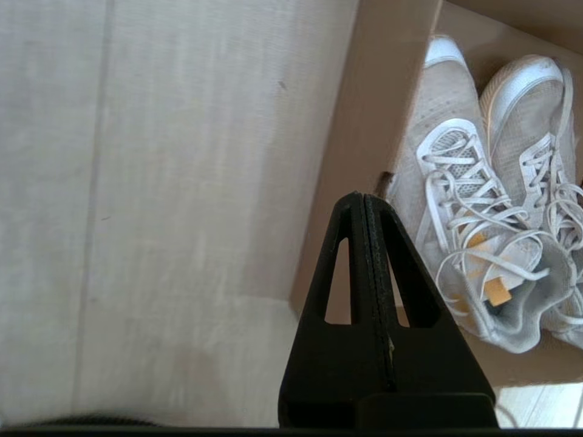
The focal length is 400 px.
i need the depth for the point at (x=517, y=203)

Looks like 12.5 inches.

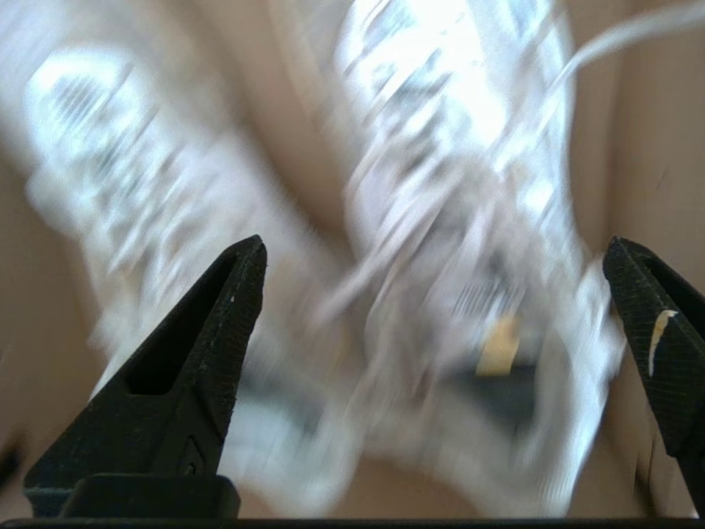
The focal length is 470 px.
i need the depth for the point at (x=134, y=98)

Looks like 8.1 inches.

